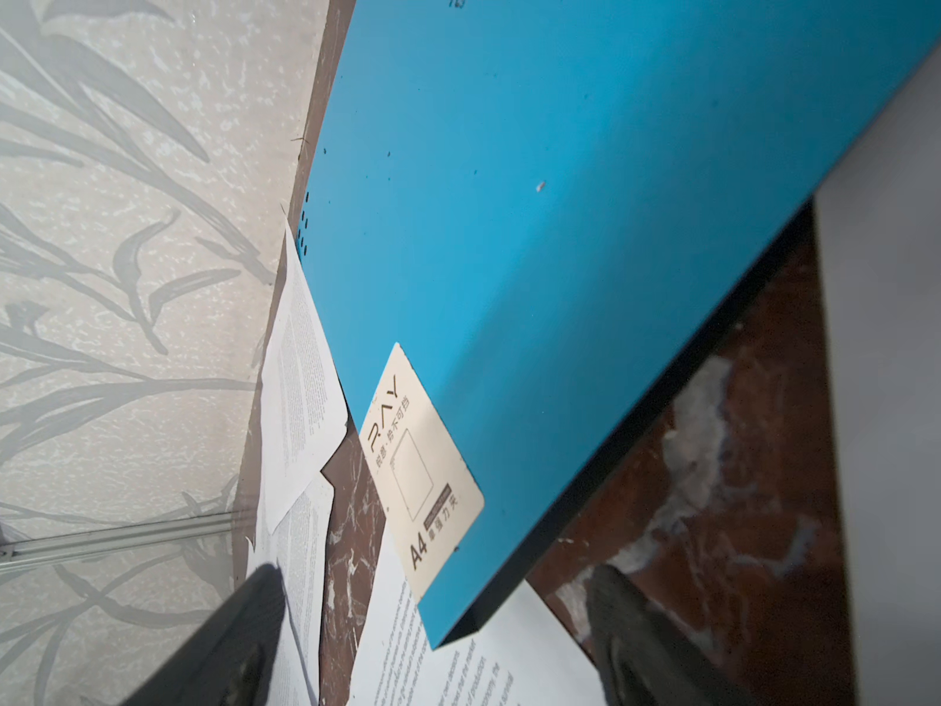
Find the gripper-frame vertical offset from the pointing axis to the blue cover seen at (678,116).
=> It's 9.2cm up in the gripper's frame.
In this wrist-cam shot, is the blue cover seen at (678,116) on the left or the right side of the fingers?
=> Going by the photo, right.
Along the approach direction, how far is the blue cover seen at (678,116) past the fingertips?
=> That'd be 3.6cm.
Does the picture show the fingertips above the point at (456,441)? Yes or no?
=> No.
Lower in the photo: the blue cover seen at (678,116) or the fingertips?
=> The fingertips are lower in the photo.
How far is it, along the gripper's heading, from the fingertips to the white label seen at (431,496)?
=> Estimated 4.6cm.
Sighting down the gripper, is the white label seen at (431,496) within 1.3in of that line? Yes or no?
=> Yes
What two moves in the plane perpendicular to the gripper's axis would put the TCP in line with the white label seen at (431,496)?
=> Move the gripper 0.2cm right and 2.0cm down.
